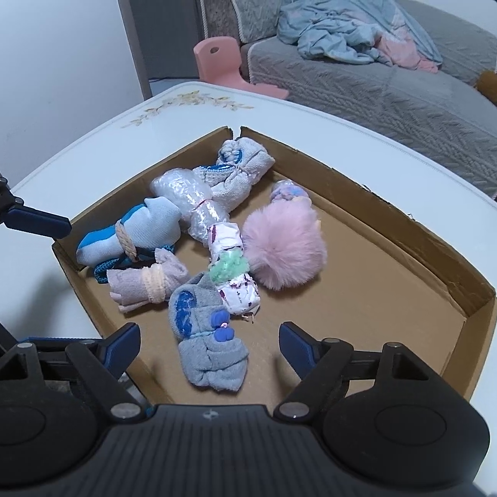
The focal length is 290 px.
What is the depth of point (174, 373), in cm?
19.8
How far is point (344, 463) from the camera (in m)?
0.036
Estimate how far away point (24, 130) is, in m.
0.942
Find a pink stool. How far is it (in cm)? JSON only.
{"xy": [219, 59], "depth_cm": 91.6}
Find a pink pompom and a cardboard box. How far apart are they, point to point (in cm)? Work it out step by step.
Pink pompom: pixel (285, 250), depth ≈ 19.7 cm
Cardboard box: pixel (391, 281), depth ≈ 21.3 cm
Offset across the image ≈ 10.9 cm
Depth offset = 21.3 − 19.7 = 1.6 cm
Straight-line distance = √(offset across the image² + depth offset²) = √(10.9² + 1.6²) = 11.0 cm
